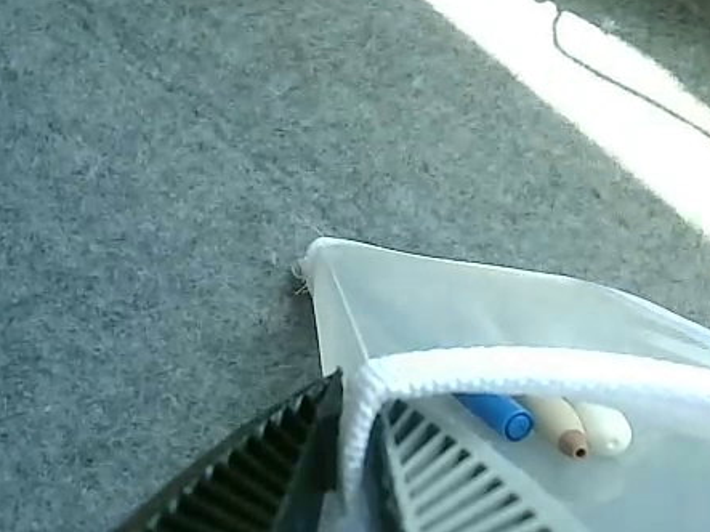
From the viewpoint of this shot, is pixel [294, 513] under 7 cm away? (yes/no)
no
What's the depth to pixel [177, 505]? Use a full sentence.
The depth at pixel [177, 505] is 10.0 cm.
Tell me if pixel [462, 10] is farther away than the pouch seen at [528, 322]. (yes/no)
yes
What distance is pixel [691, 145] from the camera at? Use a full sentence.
As far as I can tell, pixel [691, 145] is 34.7 cm from the camera.
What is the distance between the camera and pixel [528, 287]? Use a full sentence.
From the viewpoint of this photo, pixel [528, 287] is 31.3 cm away.
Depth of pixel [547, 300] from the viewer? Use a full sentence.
The photo places pixel [547, 300] at a depth of 30.9 cm.
